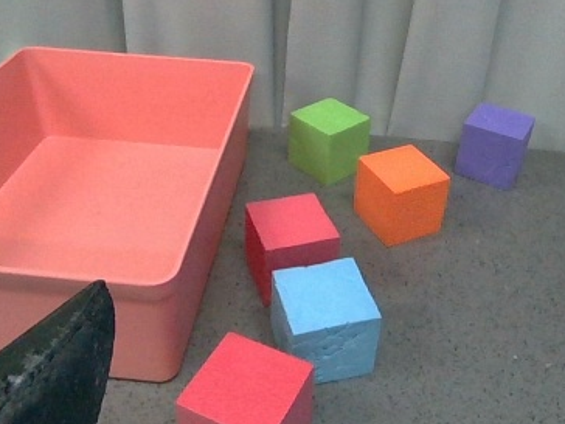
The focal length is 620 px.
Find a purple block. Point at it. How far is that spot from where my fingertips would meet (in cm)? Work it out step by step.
Where the fingertips would meet: pixel (374, 305), depth ≈ 10.2 cm
Purple block: pixel (495, 132), depth ≈ 62.0 cm
Ahead = object depth - fingertip depth = 62.0 - 10.2 = 51.8 cm
Right of the fingertips ≈ 17.4 cm
Down from the fingertips ≈ -7.8 cm
Distance = √(ahead² + right² + down²) = √(51.8² + 17.4² + (-7.8)²) = 55.2 cm
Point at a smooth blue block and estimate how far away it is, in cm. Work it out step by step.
Location: (323, 308)
Edge pixels: (316, 264), (336, 379)
Size in pixels = √((336 - 316)² + (379 - 264)²) = 117 px
True size ≈ 8.0 cm
Depth = focal length · true size / size in pixels = 620 · 8.0 / 117 = 42.4 cm
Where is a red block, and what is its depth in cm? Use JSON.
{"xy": [244, 409], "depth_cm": 33.7}
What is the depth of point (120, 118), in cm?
66.0
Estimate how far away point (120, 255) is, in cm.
52.5
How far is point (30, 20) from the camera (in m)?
0.67
